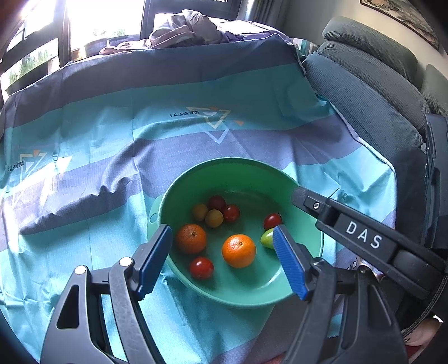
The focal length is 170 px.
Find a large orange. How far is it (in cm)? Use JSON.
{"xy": [238, 251], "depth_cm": 19.6}
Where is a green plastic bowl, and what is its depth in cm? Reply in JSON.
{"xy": [257, 187], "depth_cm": 27.9}
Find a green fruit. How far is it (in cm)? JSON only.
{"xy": [266, 239], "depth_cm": 23.0}
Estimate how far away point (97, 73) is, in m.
0.330
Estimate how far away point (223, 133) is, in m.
0.422
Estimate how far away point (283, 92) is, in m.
0.513
